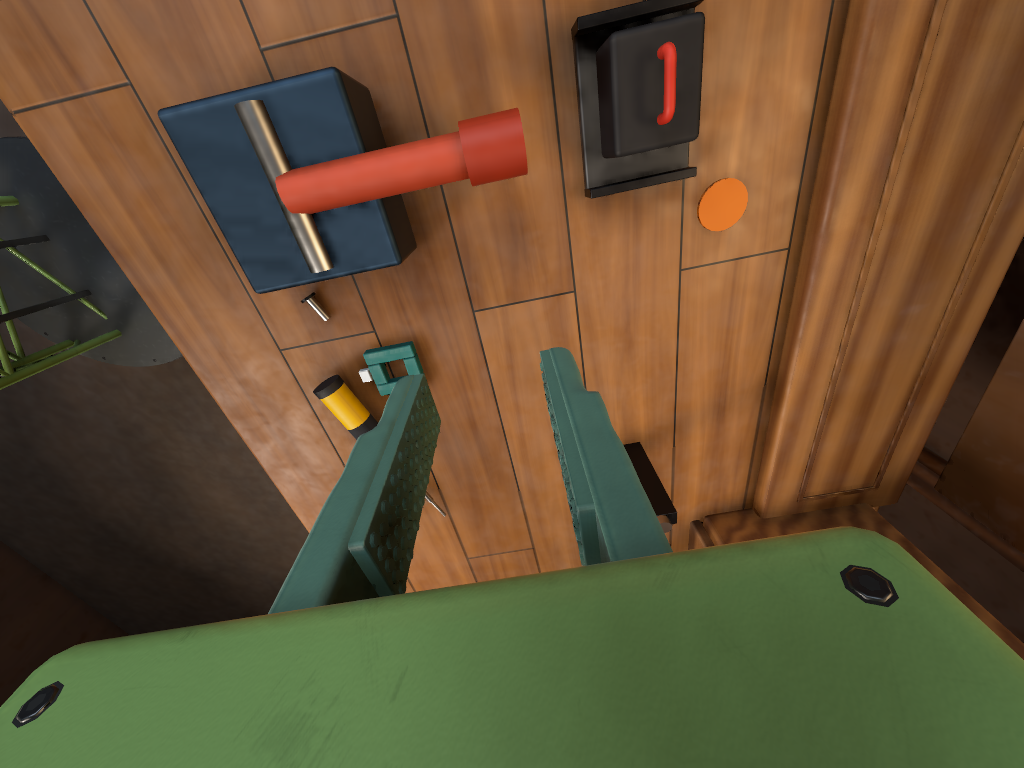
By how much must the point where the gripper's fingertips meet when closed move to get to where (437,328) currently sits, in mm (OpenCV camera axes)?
(-80, -62, 298)

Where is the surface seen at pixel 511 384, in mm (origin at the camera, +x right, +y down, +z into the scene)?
(-1, 1, 486)

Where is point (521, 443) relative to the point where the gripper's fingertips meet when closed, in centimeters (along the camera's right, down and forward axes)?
(2.3, 9.0, 39.0)

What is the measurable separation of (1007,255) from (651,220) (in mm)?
385

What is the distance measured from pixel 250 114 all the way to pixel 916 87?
0.54m

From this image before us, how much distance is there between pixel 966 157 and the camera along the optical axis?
35.0 cm

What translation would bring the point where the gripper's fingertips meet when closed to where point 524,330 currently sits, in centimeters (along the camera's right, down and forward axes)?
(2.4, -6.0, 30.4)

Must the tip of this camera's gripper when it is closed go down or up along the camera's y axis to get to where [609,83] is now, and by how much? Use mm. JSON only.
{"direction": "up", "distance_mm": 230}

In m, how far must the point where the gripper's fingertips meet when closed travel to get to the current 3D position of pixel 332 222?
0.25

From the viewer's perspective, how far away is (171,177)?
0.36 metres

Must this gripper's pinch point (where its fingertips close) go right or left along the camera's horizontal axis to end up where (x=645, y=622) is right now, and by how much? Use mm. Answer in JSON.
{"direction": "right", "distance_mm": 23}

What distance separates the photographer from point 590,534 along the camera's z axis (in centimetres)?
7.3

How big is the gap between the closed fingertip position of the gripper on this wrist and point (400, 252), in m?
0.23

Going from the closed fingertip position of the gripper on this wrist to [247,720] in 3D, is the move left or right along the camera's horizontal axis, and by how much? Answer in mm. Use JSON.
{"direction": "left", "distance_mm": 18}

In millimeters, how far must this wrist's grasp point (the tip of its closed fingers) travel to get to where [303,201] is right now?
250

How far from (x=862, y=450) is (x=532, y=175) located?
59.0 centimetres

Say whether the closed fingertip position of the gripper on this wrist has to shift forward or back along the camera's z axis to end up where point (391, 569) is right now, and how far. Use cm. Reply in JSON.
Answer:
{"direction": "back", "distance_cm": 6.7}

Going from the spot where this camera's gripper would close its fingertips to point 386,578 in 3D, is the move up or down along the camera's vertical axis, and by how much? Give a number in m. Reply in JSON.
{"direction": "down", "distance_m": 0.045}

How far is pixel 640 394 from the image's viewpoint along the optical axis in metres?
0.50

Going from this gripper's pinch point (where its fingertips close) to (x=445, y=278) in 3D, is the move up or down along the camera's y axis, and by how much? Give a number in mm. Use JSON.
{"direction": "up", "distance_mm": 113}
